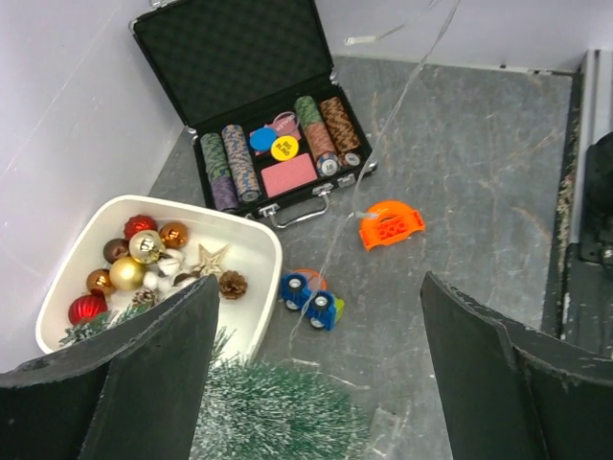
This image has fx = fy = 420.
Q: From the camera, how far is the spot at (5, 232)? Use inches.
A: Approximately 23 inches.
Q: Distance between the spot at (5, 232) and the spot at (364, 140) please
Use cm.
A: Approximately 55 centimetres.
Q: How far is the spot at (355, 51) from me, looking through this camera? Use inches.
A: Approximately 33 inches.
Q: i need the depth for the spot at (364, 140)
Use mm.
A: Approximately 707 millimetres.
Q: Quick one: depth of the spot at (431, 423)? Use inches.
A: Approximately 21 inches.
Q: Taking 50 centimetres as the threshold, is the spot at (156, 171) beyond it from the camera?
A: Yep.
